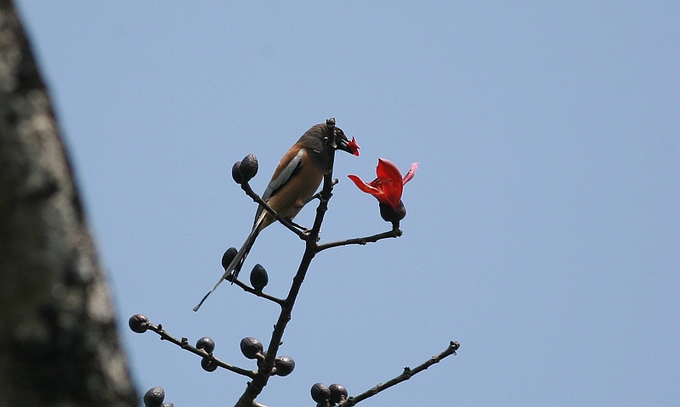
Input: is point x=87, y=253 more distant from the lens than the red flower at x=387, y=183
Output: no
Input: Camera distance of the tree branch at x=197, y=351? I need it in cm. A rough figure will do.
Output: 165 cm
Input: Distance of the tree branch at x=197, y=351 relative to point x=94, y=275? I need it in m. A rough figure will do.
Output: 0.73 m
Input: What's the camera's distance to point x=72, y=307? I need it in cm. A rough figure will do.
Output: 93 cm
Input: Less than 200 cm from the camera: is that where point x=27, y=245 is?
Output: yes
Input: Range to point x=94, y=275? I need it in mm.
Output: 941 mm
